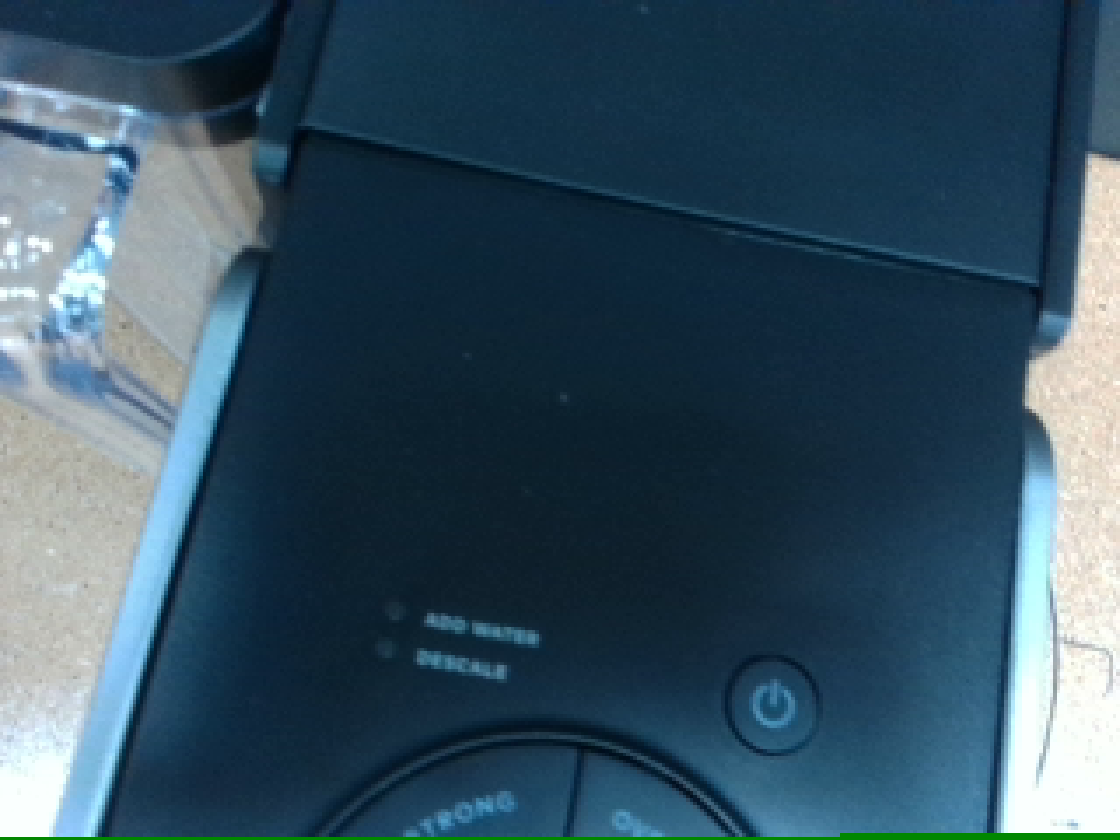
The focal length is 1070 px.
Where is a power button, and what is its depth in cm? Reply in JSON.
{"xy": [771, 701], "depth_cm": 13.8}
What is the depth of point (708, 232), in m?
0.15
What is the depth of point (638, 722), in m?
0.14
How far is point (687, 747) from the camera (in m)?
0.14
